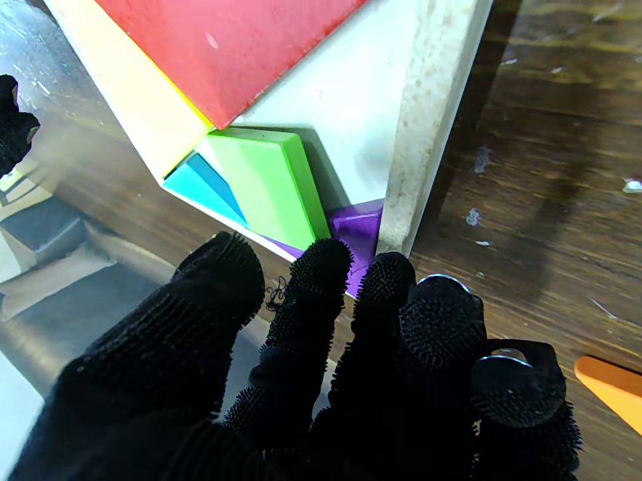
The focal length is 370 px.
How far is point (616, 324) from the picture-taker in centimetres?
10.7

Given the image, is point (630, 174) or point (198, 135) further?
point (198, 135)

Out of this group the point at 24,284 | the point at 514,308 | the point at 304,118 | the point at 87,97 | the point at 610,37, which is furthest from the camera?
the point at 24,284

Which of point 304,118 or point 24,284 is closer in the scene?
point 304,118

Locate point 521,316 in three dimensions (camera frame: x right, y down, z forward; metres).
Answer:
(0.075, 0.028, 0.132)

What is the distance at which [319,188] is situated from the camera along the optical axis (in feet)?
0.436

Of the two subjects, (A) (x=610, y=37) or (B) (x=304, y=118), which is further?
(B) (x=304, y=118)

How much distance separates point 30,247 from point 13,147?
0.516 meters

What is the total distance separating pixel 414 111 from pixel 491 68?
0.056 ft

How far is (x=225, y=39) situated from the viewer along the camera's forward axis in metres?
0.098

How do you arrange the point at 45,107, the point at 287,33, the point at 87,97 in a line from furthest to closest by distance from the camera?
the point at 45,107
the point at 87,97
the point at 287,33

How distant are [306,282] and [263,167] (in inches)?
1.68

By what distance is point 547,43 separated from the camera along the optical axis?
0.067 m

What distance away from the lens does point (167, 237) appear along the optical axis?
395mm

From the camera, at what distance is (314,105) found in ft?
0.342

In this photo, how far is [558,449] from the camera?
0.079 m

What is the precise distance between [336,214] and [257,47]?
6.1 cm

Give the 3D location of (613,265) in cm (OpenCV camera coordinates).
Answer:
(7.7, 0.7, 9.3)

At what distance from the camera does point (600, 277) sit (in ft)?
0.323

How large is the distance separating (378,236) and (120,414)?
9.3 centimetres

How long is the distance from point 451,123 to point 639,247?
54 mm

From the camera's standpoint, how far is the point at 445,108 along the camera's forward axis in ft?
0.250

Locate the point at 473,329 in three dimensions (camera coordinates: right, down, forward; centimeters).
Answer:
(3.8, 2.2, 8.8)
